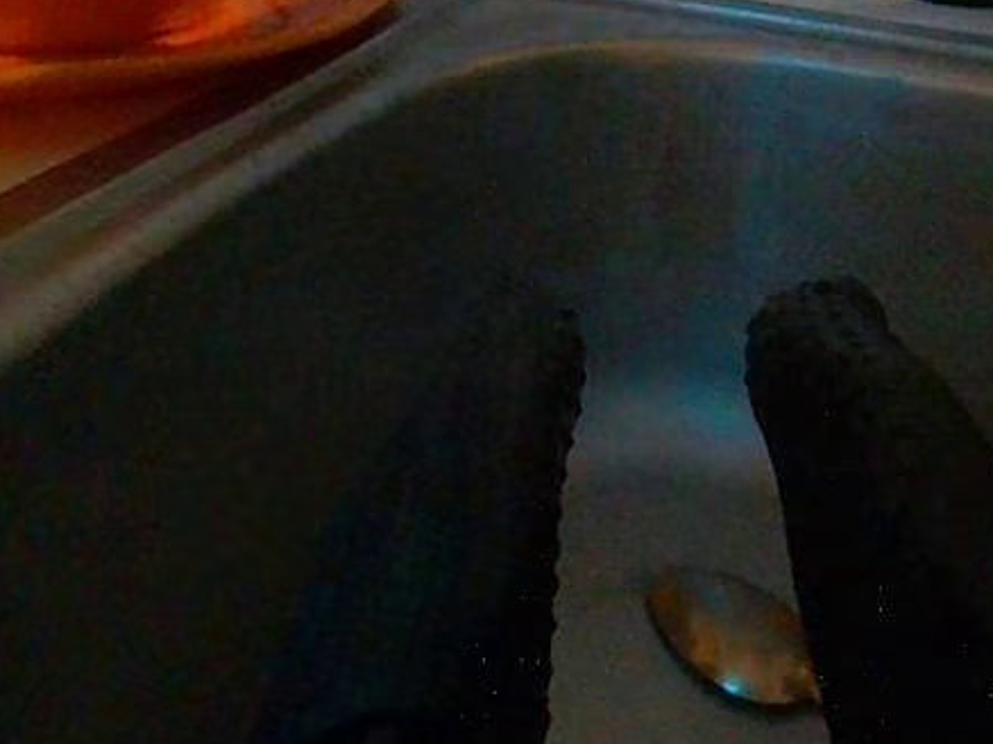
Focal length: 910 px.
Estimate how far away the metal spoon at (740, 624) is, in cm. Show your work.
Real size: about 3.9 cm
Endpoints: (709, 687), (760, 586)
Apparent size = sqrt((760 - 709)^2 + (687 - 586)^2) = 113 px
Depth = focal length * real size / apparent size = 910 * 3.9 / 113 = 31.4 cm
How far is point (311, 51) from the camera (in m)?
0.266
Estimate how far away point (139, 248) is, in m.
0.186
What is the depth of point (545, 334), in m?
0.086
